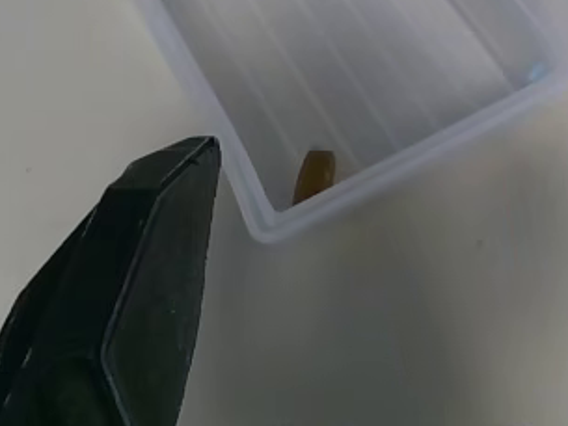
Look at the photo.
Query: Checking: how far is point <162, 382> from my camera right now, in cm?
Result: Approx. 10.0 cm
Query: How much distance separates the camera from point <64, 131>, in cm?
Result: Approx. 21.5 cm
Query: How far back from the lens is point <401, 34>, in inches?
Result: Approx. 8.4 in
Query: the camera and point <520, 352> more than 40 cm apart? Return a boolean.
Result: False
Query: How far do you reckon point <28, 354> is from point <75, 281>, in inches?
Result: Approx. 0.5 in
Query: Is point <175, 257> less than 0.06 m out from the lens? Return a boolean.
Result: False
